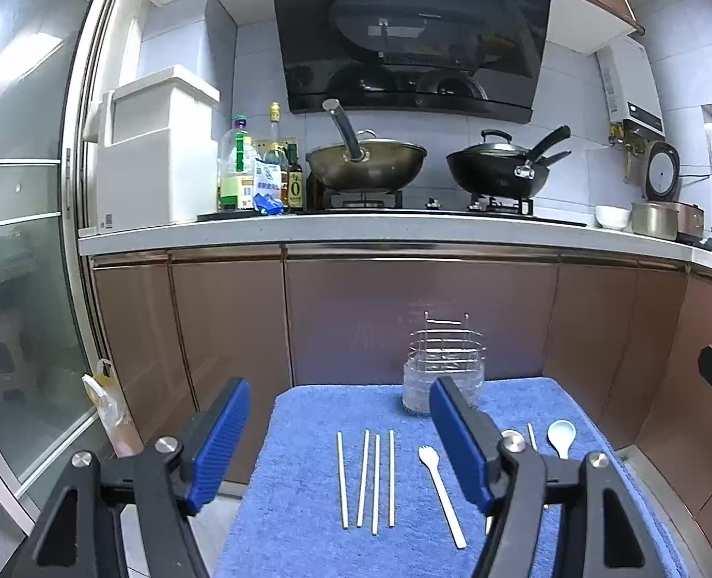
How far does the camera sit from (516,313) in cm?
59.6

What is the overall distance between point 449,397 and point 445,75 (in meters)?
1.085

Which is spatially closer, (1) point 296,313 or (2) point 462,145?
(1) point 296,313

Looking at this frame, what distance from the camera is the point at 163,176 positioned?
1.763 feet

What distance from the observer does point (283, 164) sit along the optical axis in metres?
0.857

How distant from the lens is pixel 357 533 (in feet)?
0.970

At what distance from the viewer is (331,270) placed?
1.904 ft

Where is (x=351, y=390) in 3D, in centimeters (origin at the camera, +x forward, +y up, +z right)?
(61.6, -20.3, -0.9)

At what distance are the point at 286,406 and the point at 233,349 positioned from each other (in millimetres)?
173

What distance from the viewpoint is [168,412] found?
0.683 meters

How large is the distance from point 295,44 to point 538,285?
0.953 m

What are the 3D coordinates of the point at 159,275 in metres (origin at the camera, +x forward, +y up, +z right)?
(0.588, 0.032, -0.421)

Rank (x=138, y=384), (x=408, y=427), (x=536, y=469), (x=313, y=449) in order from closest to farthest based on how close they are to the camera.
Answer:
(x=536, y=469), (x=313, y=449), (x=408, y=427), (x=138, y=384)

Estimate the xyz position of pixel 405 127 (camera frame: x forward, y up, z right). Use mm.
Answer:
(1028, 581, 184)

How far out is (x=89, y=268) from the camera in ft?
2.459

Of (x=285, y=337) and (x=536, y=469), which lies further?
(x=285, y=337)

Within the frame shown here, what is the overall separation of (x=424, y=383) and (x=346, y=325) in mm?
189

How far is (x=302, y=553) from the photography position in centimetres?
26.3

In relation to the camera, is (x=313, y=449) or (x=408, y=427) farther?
(x=408, y=427)

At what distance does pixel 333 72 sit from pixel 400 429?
1010 mm

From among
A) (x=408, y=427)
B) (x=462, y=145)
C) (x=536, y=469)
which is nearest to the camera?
(x=536, y=469)

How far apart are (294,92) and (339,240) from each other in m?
0.695

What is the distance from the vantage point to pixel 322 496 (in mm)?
355
